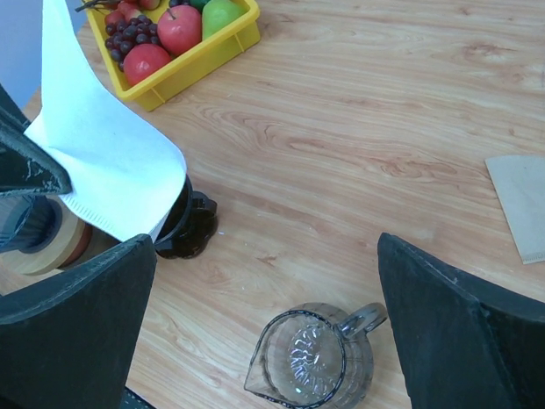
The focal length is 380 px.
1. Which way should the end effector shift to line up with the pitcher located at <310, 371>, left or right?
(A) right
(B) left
(A)
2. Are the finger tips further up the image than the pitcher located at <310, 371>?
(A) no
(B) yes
(B)
